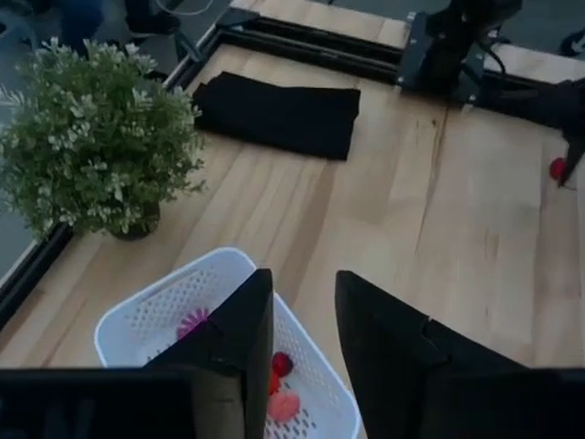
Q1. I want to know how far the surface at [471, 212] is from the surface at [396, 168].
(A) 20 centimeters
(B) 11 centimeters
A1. B

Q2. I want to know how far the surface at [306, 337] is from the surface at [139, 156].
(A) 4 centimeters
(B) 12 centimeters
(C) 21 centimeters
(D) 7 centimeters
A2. C

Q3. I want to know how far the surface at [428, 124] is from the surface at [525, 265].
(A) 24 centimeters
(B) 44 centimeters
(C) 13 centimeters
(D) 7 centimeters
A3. A

